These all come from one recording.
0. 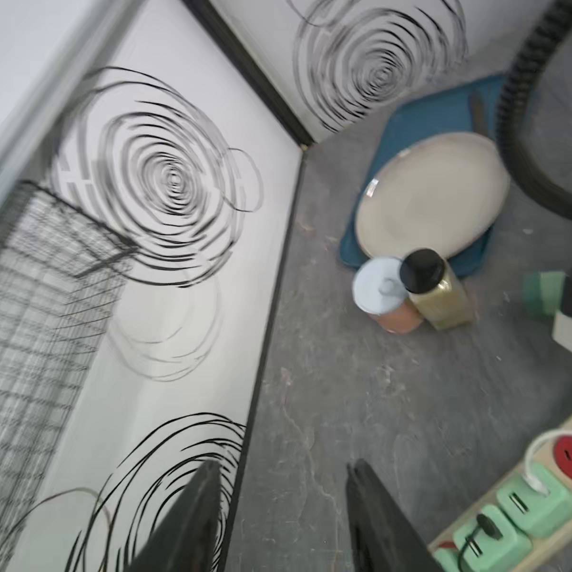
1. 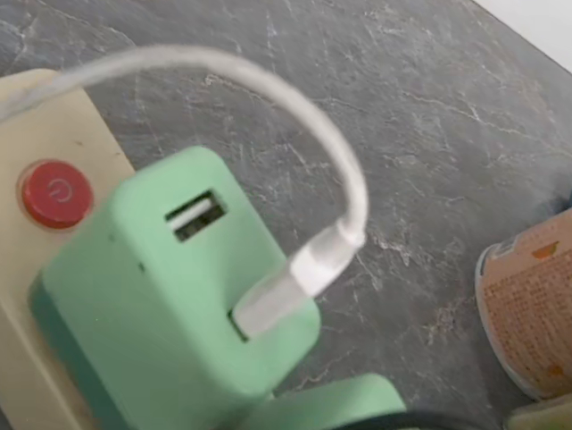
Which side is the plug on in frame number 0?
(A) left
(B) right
(B) right
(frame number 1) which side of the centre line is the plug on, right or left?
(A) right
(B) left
(B) left
